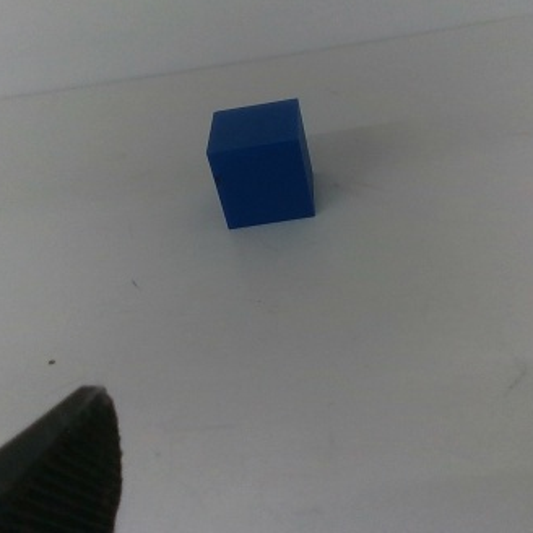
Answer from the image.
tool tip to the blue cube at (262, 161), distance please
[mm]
I'd put it at 290 millimeters.

